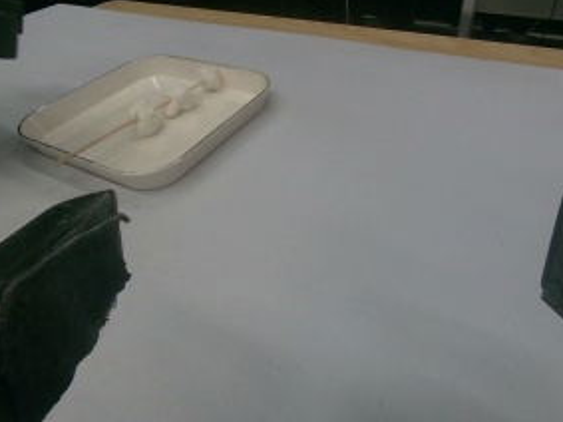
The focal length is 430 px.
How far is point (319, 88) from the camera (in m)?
0.364
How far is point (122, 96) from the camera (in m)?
0.378
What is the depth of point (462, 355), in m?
0.172
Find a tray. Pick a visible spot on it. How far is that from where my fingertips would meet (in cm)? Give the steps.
Where the fingertips would meet: at (322, 208), depth ≈ 11.2 cm
Tray: at (66, 116), depth ≈ 34.6 cm
Forward = object depth − fingertip depth = 34.6 − 11.2 = 23.4 cm
Right of the fingertips ≈ -18.7 cm
Down from the fingertips ≈ -6.0 cm
Straight-line distance = √(forward² + right² + down²) = √(23.4² + (-18.7)² + (-6.0)²) = 30.5 cm
